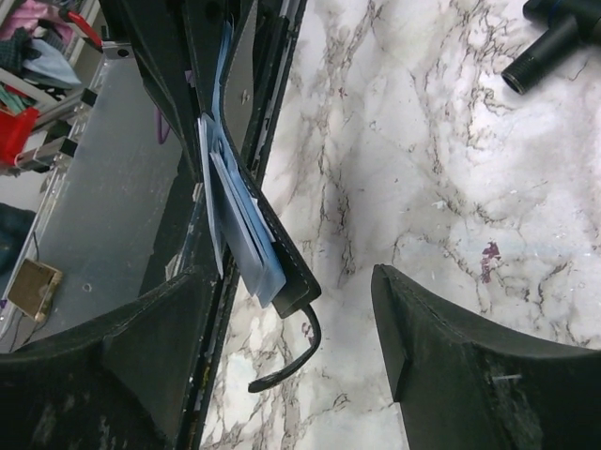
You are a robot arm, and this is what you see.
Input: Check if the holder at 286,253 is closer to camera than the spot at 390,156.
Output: yes
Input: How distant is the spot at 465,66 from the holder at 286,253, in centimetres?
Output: 22.6 centimetres
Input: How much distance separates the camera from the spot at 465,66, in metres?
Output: 0.274 metres
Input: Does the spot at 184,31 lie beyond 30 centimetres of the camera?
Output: no
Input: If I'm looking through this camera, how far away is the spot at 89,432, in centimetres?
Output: 7.3 centimetres
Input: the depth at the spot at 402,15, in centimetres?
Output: 33.0 centimetres
